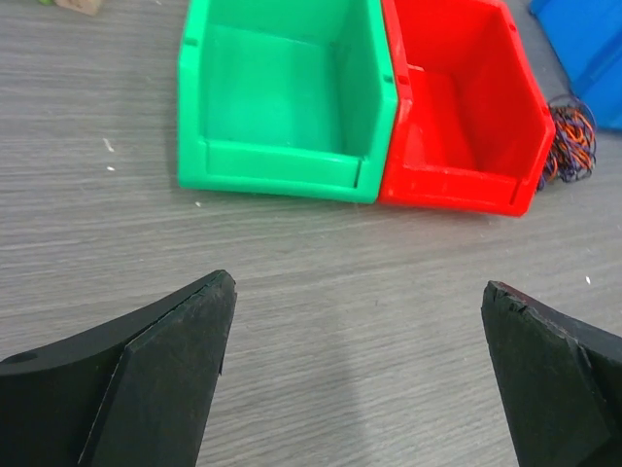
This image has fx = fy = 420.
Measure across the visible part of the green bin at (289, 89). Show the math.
Real size ≈ 12.0 cm
Edges: (179, 101), (397, 101)
Size in pixels = 397 - 179 = 218 px
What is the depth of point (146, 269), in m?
0.236
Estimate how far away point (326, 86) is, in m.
0.343
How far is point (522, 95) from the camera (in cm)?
31.2
